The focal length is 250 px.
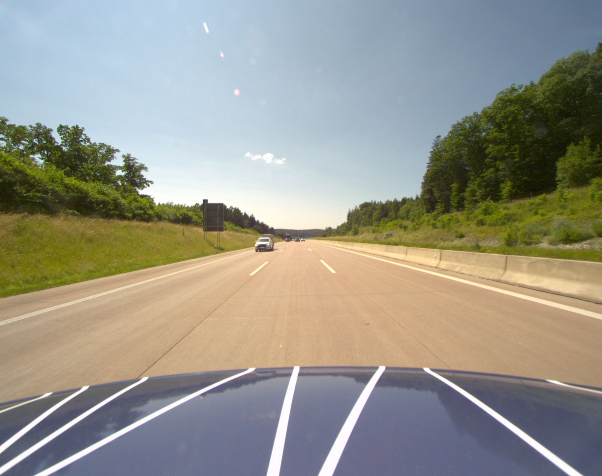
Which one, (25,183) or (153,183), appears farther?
(153,183)

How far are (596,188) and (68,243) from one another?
6093 cm

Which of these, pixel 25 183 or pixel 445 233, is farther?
pixel 445 233

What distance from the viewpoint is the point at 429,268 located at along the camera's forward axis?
11.8m

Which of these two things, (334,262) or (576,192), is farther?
(576,192)

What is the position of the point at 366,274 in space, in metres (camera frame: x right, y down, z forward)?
(2.74, 1.55, 10.71)

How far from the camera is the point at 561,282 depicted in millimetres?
6081

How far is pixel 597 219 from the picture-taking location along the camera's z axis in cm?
2744

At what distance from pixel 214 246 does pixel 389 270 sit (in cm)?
2915

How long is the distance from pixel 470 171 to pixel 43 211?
9505cm

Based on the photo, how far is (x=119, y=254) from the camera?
1783 centimetres

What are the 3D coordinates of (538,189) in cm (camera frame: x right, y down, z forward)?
(5178, -1058, 5644)

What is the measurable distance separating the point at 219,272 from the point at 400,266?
926cm

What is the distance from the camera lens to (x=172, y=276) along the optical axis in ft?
38.3

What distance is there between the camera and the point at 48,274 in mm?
11765

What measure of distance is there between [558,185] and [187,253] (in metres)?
67.2

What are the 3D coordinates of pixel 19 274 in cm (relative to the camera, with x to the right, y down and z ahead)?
(-1241, 160, 1085)

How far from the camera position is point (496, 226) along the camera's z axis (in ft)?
147

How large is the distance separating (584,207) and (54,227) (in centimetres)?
5685

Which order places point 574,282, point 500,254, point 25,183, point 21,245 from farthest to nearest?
point 25,183, point 21,245, point 500,254, point 574,282

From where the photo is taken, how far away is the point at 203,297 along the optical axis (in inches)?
289

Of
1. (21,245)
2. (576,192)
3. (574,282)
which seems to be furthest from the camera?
(576,192)

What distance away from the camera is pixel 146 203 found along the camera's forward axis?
32539 millimetres
